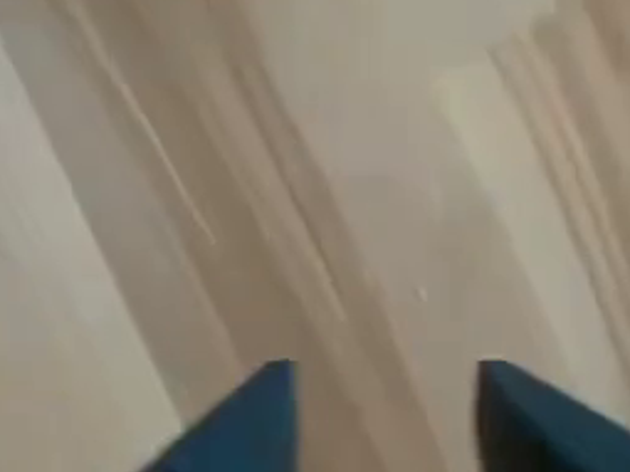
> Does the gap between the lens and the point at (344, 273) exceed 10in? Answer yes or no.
No.
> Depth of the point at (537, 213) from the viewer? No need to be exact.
Roughly 19cm.
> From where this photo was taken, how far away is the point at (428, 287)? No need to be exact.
That's 18cm.
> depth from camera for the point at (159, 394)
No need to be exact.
17cm or so.
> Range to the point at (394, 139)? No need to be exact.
Approximately 18cm.
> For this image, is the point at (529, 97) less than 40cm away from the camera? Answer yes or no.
Yes.
